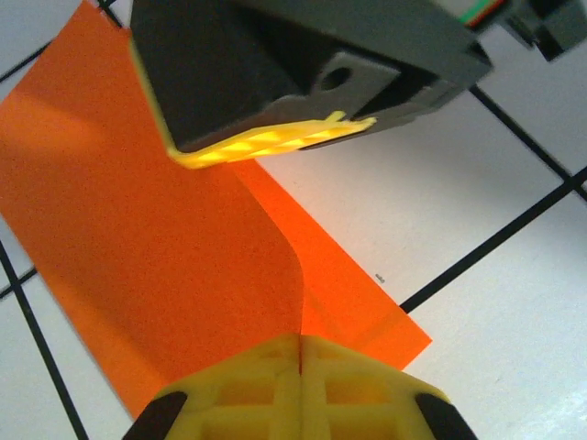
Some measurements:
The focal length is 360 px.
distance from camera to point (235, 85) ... 2.5 inches
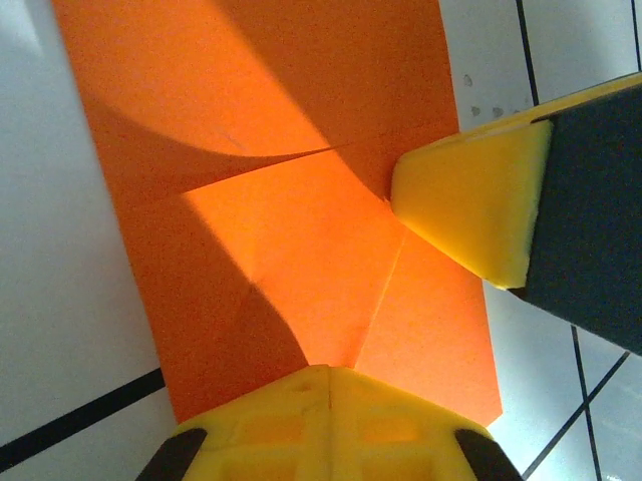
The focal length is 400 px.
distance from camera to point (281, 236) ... 3.5 inches
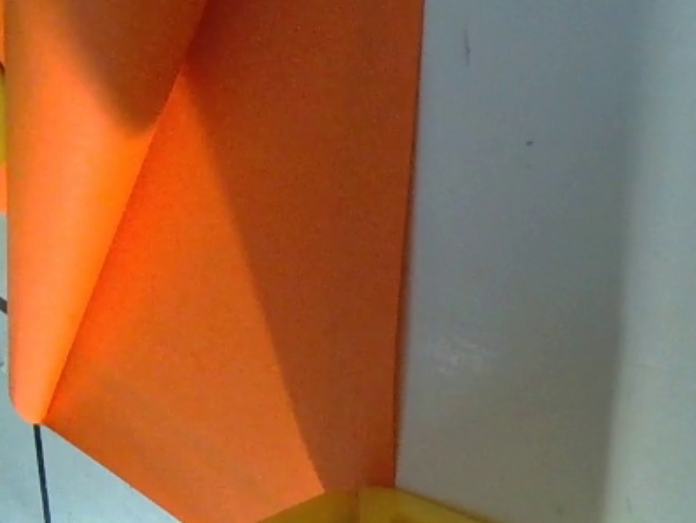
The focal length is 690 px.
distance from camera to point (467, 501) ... 3.2 inches
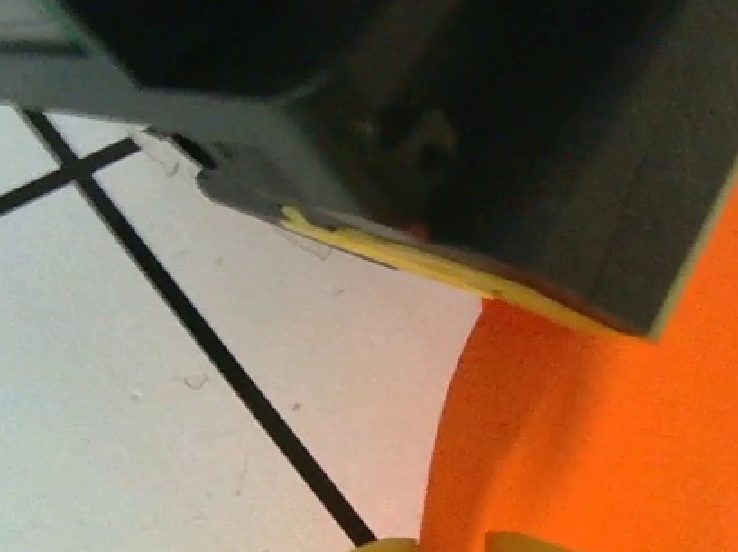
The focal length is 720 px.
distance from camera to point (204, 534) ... 4.9 inches
